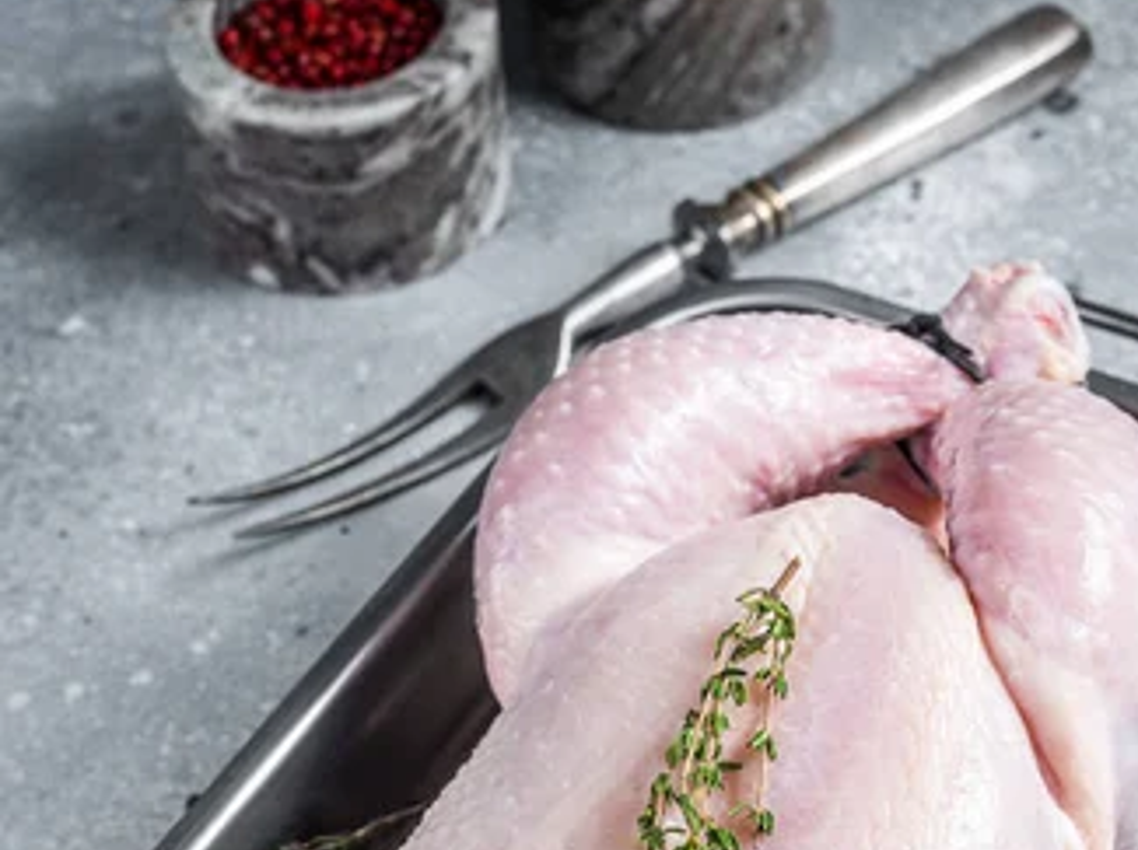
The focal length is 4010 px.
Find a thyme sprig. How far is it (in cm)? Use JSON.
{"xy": [712, 760], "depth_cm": 71.4}
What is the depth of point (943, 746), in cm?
72.6
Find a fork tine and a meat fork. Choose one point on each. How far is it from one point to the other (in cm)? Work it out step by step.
Fork tine: at (355, 449), depth ≈ 95.2 cm
Meat fork: at (698, 257), depth ≈ 94.8 cm
Difference across the image ≈ 9.3 cm
Depth difference = 95.2 - 94.8 = 0.4 cm
Distance = √(difference across the image² + depth difference²) = √(9.3² + 0.4²) = 9.3 cm
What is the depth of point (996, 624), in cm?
75.0
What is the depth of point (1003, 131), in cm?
102.8
